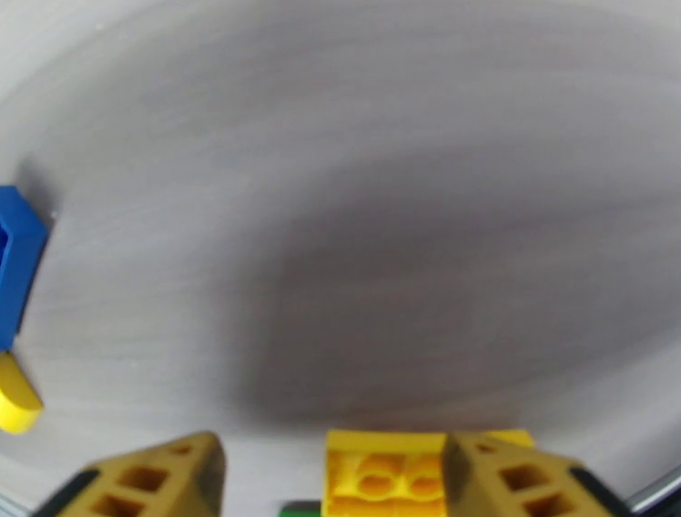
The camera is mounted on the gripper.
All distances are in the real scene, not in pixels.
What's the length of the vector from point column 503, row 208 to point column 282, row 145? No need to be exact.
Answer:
approx. 62 mm
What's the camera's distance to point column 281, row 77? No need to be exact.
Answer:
approx. 95 mm
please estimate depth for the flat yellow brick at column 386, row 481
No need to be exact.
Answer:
approx. 101 mm
